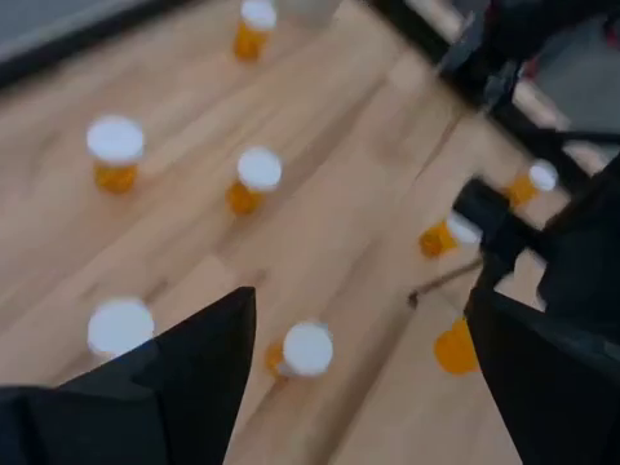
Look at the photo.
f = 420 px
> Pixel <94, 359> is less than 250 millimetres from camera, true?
no
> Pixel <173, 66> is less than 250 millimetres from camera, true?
no
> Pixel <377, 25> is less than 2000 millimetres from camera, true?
yes
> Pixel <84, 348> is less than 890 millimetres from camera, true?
yes
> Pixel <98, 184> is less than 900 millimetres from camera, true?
yes
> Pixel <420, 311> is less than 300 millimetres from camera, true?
no
